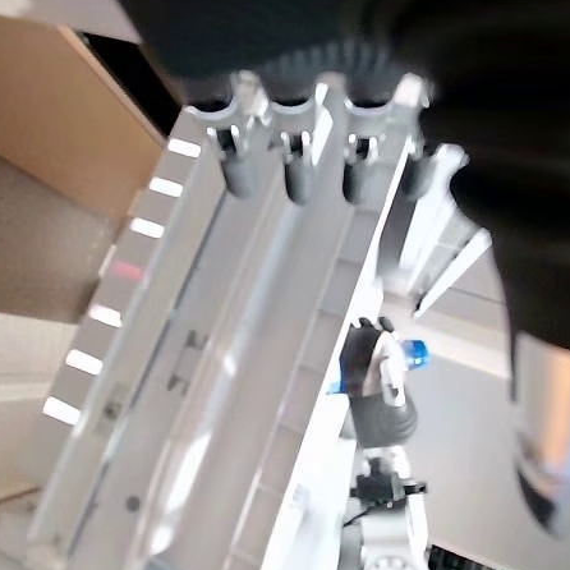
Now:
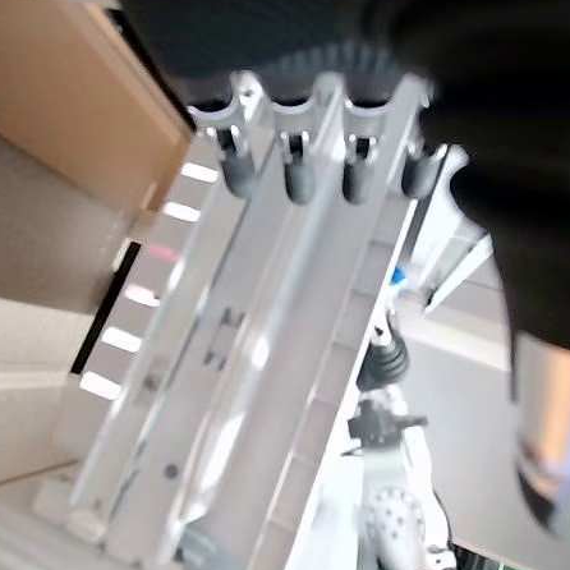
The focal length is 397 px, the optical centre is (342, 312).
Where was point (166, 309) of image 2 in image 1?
[129, 331]
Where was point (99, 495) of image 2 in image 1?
[57, 530]
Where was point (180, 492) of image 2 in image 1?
[140, 526]
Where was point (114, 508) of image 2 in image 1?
[73, 543]
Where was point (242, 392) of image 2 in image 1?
[205, 419]
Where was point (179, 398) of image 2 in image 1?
[141, 424]
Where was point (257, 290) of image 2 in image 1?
[222, 311]
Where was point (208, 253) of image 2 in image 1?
[172, 272]
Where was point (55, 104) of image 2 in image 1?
[36, 112]
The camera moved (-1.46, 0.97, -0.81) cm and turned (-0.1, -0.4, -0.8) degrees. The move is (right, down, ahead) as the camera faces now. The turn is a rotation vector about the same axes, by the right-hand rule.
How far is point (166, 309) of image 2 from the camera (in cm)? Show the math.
Match in image 1: (129, 331)
Lens distortion: small
With the camera's turn undone = (129, 331) rotated by (0.1, 0.4, 0.8) degrees = (132, 327)
Parallax in x = 132 - 166 = -34 px
Pixels from centre = 132 - 342 = -210 px
Depth = (focal length · move right - pixels from centre · move ahead) / parallax = (397 · (-1.46) - (-210) · (-0.81)) / (-34) = (-579.62 - 170.1) / (-34) = -749.72 / (-34) = 22.1 cm
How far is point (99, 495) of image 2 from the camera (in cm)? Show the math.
Match in image 1: (57, 530)
Lens distortion: small
With the camera's turn undone = (57, 530) rotated by (0.1, 0.4, 0.8) degrees = (58, 524)
Parallax in x = 58 - 99 = -41 px
Pixels from centre = 58 - 342 = -284 px
Depth = (focal length · move right - pixels from centre · move ahead) / parallax = (397 · (-1.46) - (-284) · (-0.81)) / (-41) = (-579.62 - 230.04) / (-41) = -809.66 / (-41) = 19.7 cm
